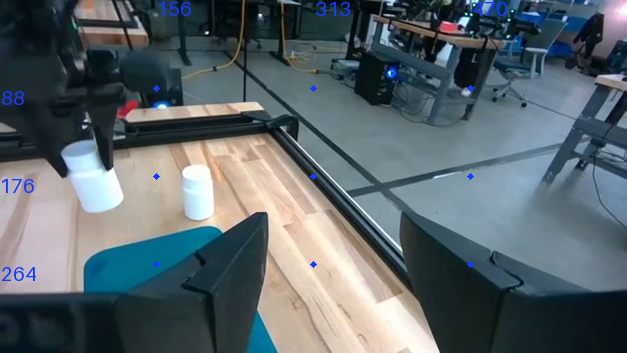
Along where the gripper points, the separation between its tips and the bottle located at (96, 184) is 20.6 cm.
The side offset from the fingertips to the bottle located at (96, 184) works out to 23.4 cm to the left.
